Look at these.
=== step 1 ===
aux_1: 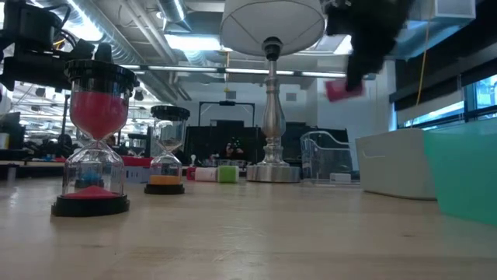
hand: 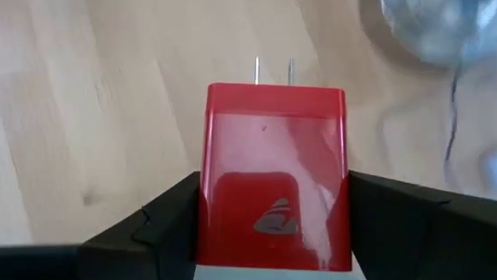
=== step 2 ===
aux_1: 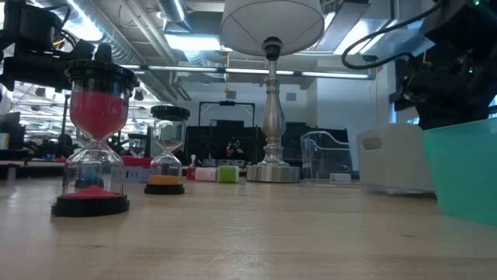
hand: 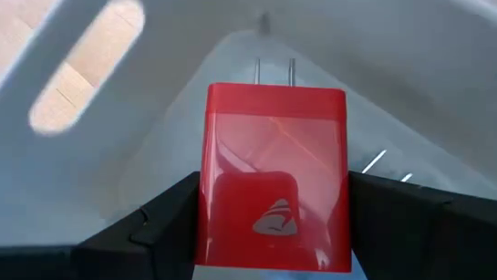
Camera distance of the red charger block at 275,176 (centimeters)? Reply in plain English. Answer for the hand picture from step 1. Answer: Approximately 8.8 centimetres.
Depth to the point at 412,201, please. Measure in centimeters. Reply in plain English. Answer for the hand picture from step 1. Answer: I'd say 6.7 centimetres.
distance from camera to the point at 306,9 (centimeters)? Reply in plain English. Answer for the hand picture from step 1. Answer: I'd say 27.3 centimetres.
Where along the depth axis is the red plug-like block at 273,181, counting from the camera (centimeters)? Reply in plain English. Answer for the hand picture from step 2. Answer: Looks like 8.5 centimetres.
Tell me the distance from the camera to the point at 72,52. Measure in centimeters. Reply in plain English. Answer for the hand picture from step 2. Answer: It's 19.4 centimetres away.
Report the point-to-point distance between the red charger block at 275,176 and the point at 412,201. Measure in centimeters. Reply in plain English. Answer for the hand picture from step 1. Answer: About 3.6 centimetres.
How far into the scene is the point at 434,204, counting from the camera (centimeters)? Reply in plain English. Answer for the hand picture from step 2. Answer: That's 6.3 centimetres.
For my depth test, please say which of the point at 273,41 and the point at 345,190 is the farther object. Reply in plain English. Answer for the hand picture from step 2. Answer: The point at 273,41 lies farther out.
